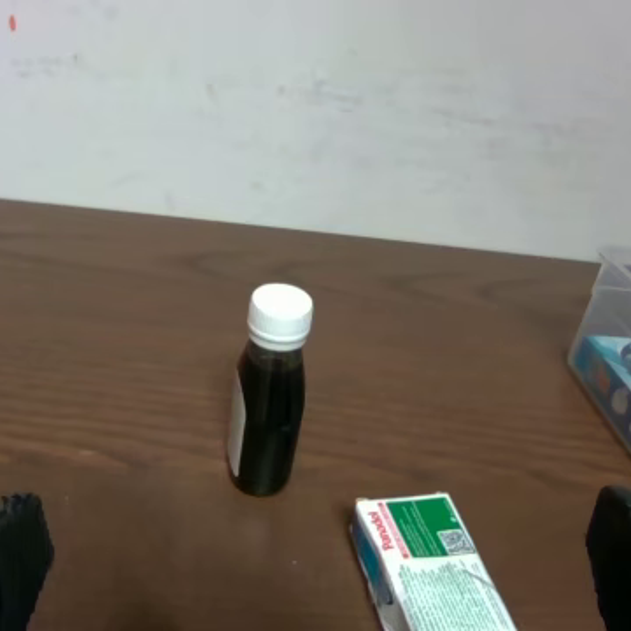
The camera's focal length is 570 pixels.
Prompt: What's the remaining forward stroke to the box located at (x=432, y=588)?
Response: 9.5 centimeters

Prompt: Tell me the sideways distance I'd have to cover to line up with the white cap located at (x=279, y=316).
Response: left 1.1 centimeters

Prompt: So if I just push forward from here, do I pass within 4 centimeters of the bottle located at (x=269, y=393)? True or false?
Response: false

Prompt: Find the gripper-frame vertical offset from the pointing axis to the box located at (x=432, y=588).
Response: down 13.8 centimeters

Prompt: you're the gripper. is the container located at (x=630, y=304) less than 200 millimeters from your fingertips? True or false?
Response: false

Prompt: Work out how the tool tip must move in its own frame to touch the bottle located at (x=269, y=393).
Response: left 1.6 centimeters / down 8.3 centimeters / forward 16.1 centimeters

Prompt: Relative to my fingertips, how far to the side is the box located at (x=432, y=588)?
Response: right 5.5 centimeters

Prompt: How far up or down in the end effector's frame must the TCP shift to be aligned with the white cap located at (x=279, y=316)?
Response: down 4.2 centimeters

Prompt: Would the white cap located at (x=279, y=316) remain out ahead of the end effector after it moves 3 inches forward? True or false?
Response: true

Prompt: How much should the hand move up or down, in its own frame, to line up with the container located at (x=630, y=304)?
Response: down 9.5 centimeters

